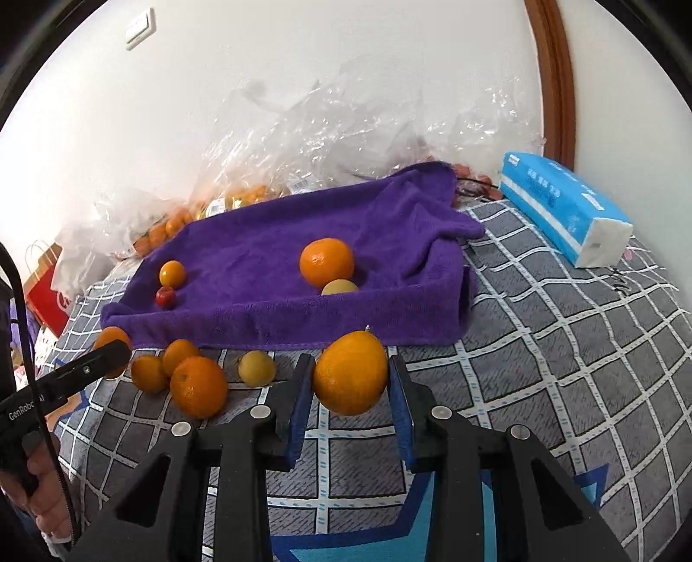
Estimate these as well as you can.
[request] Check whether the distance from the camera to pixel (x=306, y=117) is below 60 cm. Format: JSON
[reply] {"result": true}
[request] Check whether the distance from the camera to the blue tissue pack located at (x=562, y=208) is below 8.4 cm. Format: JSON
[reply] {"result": false}
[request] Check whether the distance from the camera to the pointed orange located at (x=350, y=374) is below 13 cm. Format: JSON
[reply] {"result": true}
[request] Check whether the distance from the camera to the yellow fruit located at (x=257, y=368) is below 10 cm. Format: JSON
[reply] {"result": false}
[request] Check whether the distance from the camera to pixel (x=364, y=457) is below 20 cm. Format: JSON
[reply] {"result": true}
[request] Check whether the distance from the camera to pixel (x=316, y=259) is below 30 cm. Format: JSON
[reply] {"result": true}
